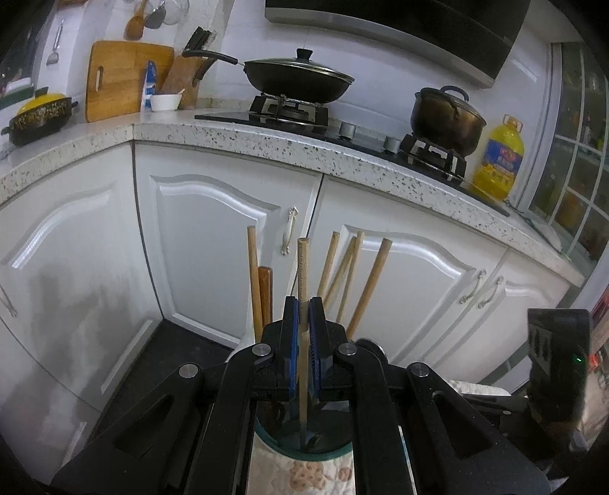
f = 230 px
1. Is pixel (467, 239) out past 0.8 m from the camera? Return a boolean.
false
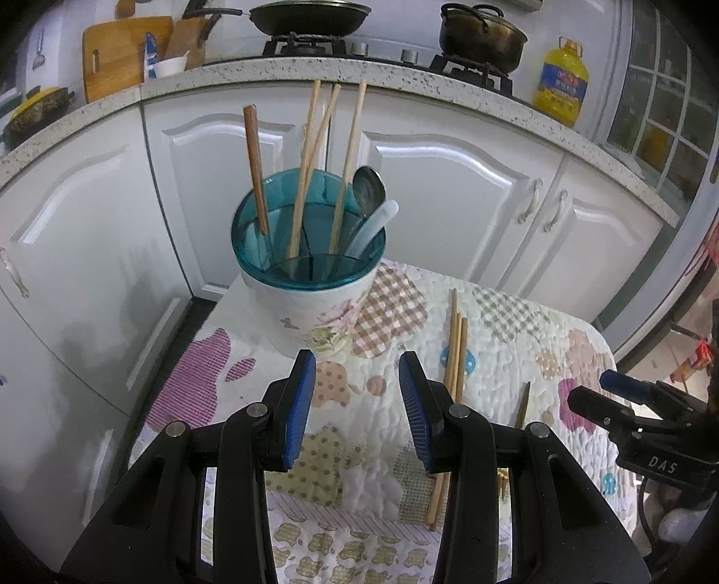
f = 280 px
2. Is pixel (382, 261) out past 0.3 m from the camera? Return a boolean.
true
